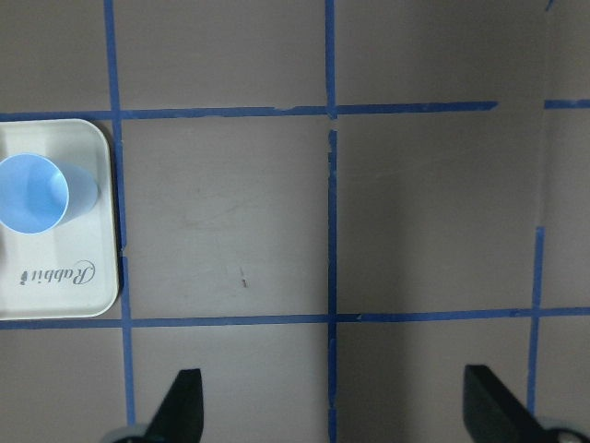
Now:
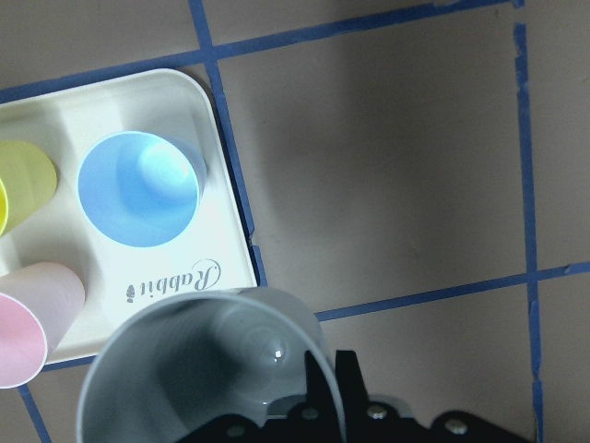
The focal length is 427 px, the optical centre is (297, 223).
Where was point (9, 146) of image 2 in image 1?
out of view
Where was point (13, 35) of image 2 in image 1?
out of view
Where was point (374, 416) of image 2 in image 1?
on the gripper
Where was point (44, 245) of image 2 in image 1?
out of view
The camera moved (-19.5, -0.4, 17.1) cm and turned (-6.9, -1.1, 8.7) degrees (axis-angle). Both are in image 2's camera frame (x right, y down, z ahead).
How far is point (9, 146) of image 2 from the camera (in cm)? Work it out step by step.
Match in image 1: out of view, so can't triangulate
Depth by eye: about 27.9 cm
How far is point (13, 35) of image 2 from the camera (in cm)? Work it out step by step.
Match in image 1: out of view, so can't triangulate
Depth by eye: about 29.0 cm
